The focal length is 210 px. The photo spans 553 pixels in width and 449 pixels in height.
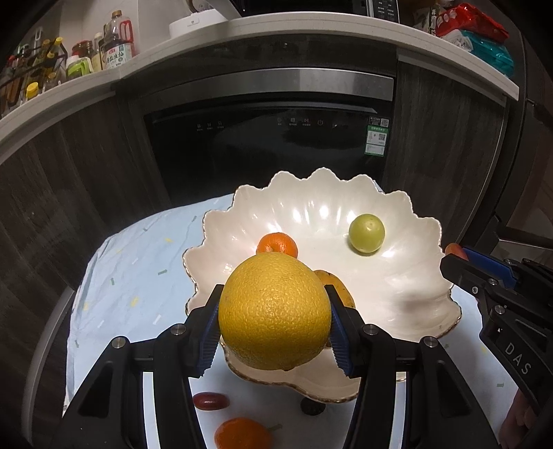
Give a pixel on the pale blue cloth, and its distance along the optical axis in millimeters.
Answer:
(138, 262), 275 millimeters

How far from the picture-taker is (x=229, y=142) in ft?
1.464

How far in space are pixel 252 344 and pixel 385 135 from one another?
44.1 cm

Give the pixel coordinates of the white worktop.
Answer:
(311, 27)

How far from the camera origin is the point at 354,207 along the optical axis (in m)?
0.287

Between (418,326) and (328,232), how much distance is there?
0.172 metres

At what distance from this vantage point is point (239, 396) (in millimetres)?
152

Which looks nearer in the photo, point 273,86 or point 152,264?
point 152,264

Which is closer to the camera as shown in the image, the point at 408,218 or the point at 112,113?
the point at 408,218

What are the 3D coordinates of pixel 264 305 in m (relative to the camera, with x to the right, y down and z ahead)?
(-0.003, 0.026, 0.076)

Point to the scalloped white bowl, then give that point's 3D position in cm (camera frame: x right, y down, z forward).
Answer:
[397,276], at (14.9, 5.0, 22.2)

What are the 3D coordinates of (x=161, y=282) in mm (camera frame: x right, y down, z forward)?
(-149, 63, 250)

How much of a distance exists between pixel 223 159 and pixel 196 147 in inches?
3.07

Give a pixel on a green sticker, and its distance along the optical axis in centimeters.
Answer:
(376, 137), 36.5 centimeters

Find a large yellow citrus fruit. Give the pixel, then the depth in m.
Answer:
[274,312], 0.074 m

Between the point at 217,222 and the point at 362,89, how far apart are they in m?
0.353

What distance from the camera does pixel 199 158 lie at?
490 millimetres

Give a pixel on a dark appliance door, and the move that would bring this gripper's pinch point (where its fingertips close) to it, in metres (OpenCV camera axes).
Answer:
(270, 145), offset (-0.007, -0.230, 0.305)

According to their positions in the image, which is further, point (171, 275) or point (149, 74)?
point (149, 74)

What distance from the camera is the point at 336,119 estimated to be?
1.191 feet

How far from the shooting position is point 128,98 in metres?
0.375

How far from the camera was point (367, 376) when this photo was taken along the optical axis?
5.0 centimetres

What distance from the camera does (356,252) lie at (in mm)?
259
